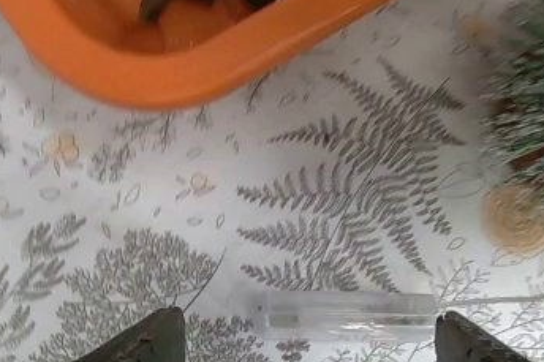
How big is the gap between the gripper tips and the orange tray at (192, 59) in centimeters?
about 9.6 centimeters
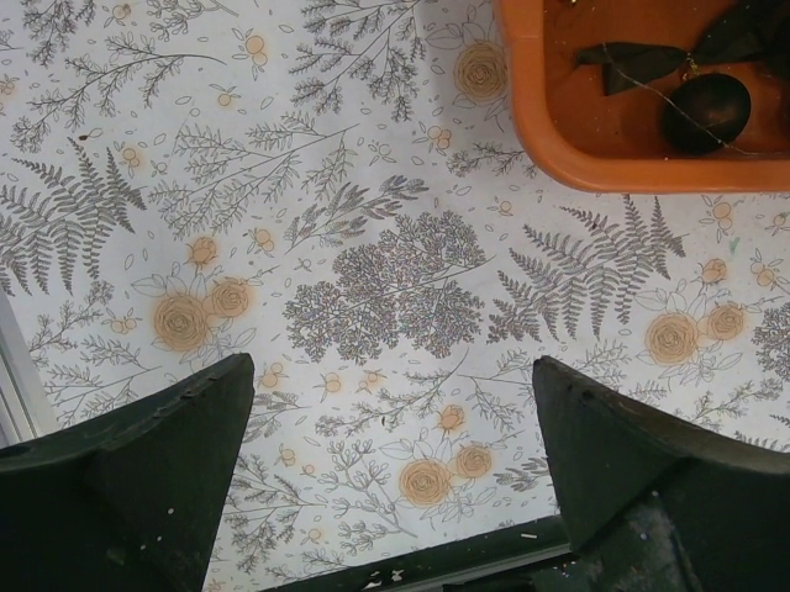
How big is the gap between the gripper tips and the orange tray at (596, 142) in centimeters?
about 26.0 centimeters
